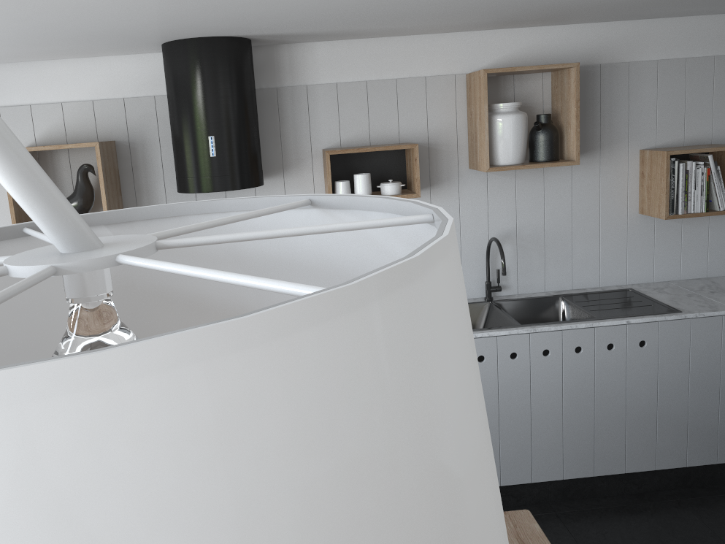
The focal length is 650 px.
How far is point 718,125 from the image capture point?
11.6ft

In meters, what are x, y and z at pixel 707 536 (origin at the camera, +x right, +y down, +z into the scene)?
(1.49, 1.14, 2.96)

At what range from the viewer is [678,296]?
3.39m

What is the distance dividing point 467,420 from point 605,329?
9.84 feet

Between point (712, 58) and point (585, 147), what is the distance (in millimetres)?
792

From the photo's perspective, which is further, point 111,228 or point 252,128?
point 252,128

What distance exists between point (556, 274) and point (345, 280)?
328 cm

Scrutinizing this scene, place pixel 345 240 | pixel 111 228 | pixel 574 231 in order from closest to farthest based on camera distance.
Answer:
pixel 345 240 < pixel 111 228 < pixel 574 231

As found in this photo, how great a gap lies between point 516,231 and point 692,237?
0.99 metres

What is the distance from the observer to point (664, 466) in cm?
327

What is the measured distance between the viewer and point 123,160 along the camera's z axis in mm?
3180

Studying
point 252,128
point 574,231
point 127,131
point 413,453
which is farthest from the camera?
point 574,231

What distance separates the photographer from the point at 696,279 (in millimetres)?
3688

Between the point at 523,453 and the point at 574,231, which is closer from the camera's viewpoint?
the point at 523,453

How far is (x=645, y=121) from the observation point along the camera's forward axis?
3469 mm

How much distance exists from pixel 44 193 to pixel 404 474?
22 centimetres

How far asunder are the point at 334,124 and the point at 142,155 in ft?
3.24

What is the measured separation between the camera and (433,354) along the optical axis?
0.82 feet

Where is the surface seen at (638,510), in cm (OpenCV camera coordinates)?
(129, 111, 316)

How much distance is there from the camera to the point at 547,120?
322cm

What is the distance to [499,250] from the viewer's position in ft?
11.6

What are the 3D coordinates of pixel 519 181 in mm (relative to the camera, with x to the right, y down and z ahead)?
(829, -482, 3457)

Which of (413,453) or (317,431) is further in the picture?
(413,453)
